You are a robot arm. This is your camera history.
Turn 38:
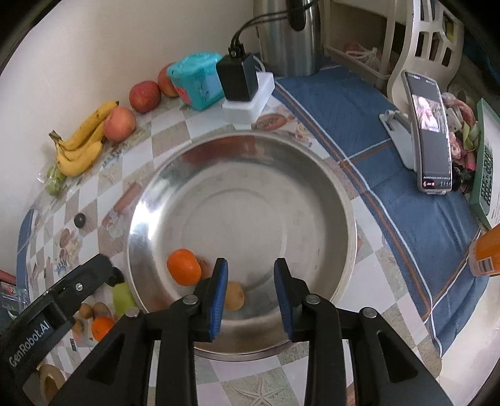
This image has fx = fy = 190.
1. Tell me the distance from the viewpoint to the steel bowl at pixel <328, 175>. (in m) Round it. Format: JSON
{"result_m": 0.17}
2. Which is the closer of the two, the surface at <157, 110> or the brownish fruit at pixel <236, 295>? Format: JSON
{"result": "brownish fruit at pixel <236, 295>"}
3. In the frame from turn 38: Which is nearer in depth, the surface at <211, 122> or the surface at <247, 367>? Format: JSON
{"result": "surface at <247, 367>"}
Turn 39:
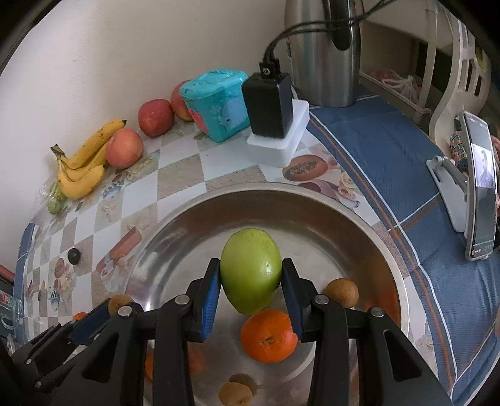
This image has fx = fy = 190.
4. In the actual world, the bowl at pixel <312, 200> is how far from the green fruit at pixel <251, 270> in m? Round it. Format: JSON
{"result_m": 0.08}
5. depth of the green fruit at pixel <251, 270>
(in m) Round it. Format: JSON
{"result_m": 0.10}
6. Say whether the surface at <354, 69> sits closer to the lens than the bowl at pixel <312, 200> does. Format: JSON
{"result": false}
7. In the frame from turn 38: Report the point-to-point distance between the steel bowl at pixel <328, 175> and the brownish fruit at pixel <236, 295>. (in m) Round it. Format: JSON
{"result_m": 0.14}
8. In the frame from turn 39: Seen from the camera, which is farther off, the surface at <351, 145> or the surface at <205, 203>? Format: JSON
{"result": "surface at <351, 145>"}
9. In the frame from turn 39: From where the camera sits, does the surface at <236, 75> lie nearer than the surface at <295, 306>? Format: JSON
{"result": false}
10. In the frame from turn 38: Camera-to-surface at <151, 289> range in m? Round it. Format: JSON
{"result_m": 0.17}
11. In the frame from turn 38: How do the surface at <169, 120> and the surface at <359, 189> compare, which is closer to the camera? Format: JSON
{"result": "surface at <359, 189>"}
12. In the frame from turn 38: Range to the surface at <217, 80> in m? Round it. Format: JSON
{"result_m": 0.25}
